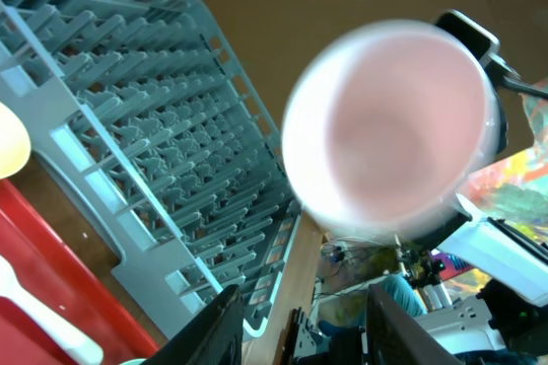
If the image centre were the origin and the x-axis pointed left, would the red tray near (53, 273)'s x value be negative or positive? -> Positive.
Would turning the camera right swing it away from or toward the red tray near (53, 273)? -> Away from.
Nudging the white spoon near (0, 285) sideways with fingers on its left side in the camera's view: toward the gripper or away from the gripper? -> Toward the gripper.
